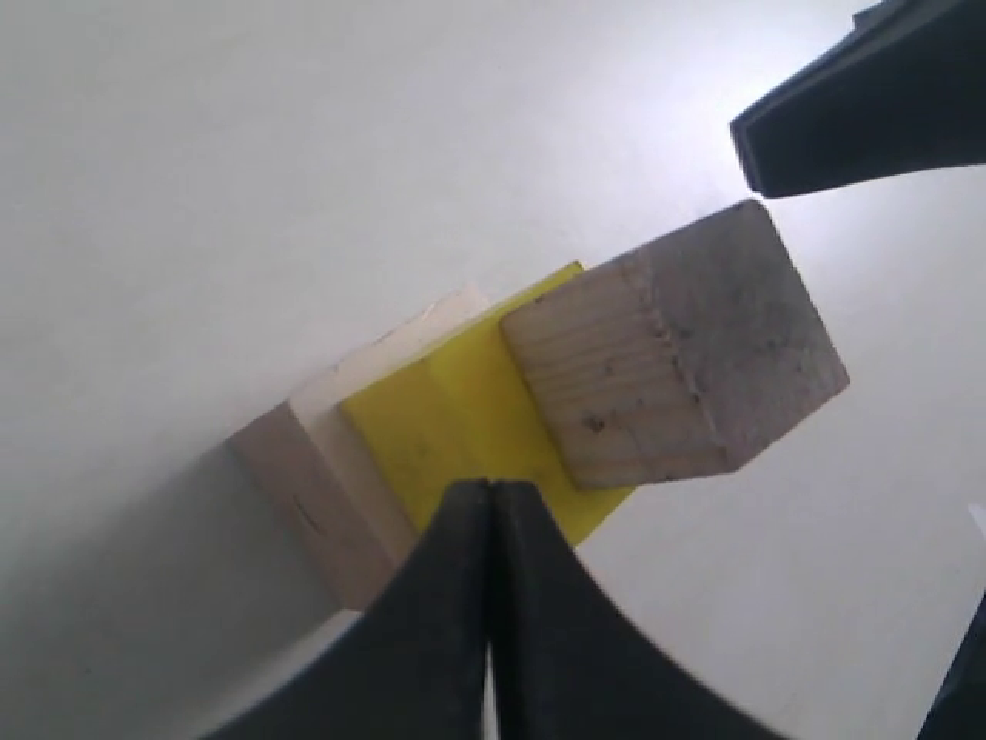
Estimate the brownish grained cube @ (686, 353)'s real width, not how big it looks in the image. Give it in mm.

Roughly 47 mm

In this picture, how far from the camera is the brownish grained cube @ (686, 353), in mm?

Roughly 150 mm

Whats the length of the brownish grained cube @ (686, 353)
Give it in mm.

Roughly 66 mm

